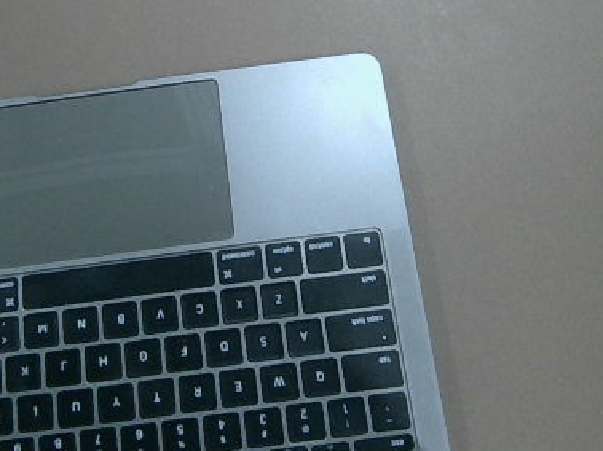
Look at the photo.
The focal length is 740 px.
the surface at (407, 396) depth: 345 mm.
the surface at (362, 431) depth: 340 mm.
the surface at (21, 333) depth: 347 mm.
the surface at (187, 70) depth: 385 mm.
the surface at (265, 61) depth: 387 mm.
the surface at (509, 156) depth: 377 mm.
